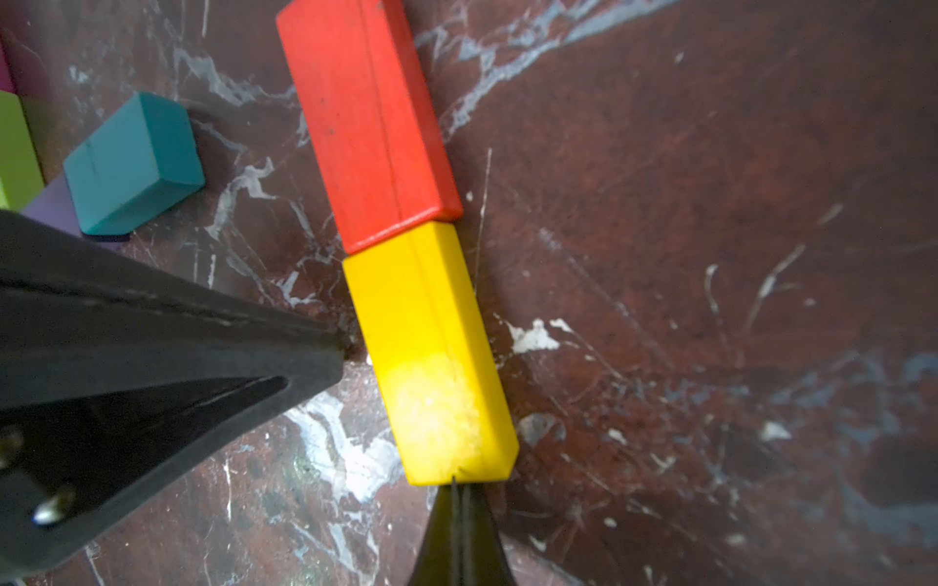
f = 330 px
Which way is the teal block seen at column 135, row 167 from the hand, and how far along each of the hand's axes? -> Approximately 4.5 inches left, 2.9 inches up and 2.3 inches forward.
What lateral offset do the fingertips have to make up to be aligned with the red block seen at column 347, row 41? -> From here, 1.1 inches left.
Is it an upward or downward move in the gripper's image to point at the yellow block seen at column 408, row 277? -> Direction: up.
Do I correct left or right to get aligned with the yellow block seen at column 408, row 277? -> Pretty sure it's left.
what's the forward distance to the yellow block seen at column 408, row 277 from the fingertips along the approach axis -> About 0.4 inches along the axis.
